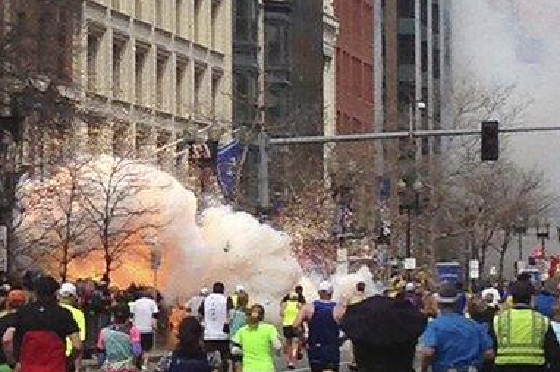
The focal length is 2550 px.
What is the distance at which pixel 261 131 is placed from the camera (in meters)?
66.9

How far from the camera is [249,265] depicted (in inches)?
2520

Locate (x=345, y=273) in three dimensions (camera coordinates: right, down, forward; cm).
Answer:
(186, 248, 7285)

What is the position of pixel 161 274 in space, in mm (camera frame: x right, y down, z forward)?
(-2984, 2243, 64477)

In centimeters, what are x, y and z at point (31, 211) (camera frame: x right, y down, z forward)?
(-603, 63, 6169)

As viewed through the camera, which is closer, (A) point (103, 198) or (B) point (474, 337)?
(B) point (474, 337)

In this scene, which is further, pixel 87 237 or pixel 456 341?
pixel 87 237

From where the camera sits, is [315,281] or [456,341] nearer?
[456,341]

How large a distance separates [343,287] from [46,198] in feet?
24.8

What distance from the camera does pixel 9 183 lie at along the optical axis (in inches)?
2200

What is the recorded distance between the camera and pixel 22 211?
58.5m

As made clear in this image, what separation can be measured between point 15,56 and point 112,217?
13.1 metres

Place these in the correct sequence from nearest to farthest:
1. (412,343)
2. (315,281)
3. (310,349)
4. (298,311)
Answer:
(412,343) < (310,349) < (298,311) < (315,281)

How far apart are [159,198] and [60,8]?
5405 mm

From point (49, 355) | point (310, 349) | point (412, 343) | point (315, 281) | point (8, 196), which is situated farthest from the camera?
point (315, 281)

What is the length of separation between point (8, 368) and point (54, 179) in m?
38.1

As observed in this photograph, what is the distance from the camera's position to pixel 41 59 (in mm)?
52056

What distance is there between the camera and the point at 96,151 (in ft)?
220

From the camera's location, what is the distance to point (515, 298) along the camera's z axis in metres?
22.8

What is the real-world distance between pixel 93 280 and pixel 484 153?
9594 mm

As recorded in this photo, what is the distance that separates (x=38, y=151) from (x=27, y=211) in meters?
2.13

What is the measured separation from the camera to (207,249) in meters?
64.0

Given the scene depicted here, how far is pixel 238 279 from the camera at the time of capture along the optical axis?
208 ft
